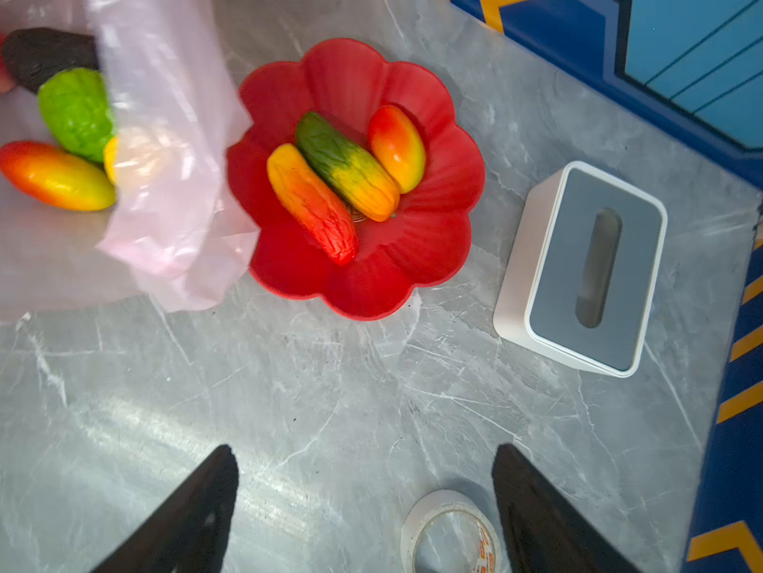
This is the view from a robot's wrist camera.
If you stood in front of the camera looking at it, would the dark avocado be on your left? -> no
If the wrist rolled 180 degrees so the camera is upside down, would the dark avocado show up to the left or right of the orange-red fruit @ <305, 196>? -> right
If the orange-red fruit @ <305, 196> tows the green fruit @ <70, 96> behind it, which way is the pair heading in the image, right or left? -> right
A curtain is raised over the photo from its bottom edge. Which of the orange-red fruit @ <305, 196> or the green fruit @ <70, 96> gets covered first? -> the orange-red fruit
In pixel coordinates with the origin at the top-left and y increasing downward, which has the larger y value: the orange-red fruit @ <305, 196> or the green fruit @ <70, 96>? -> the orange-red fruit
